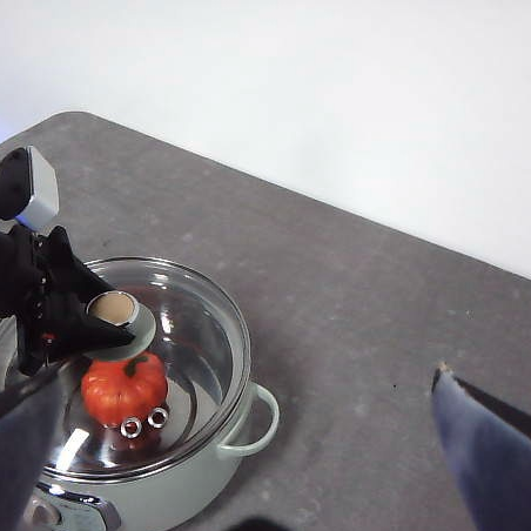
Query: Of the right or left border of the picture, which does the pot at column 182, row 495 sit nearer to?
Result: left
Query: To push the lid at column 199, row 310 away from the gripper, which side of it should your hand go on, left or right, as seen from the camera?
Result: right
